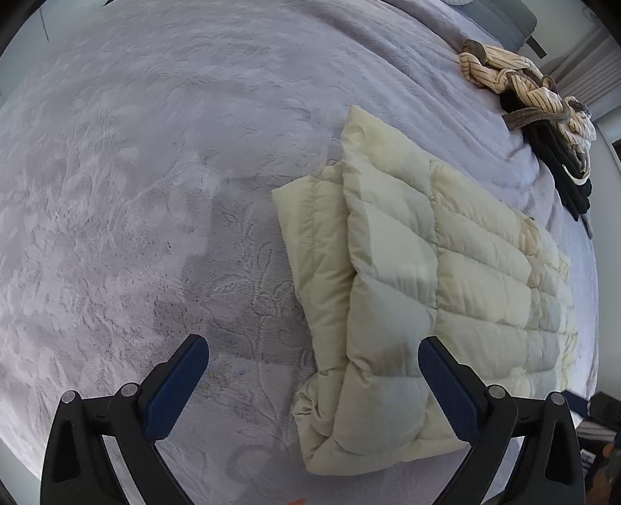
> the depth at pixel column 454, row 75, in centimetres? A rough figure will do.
Roughly 40 centimetres
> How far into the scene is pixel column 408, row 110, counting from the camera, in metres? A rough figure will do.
Roughly 0.28 metres
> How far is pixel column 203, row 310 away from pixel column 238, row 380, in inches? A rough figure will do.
Roughly 2 inches
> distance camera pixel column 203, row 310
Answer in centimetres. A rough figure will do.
Roughly 15 centimetres
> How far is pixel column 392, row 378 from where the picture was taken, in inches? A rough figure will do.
Roughly 5 inches
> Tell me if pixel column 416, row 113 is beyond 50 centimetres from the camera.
No
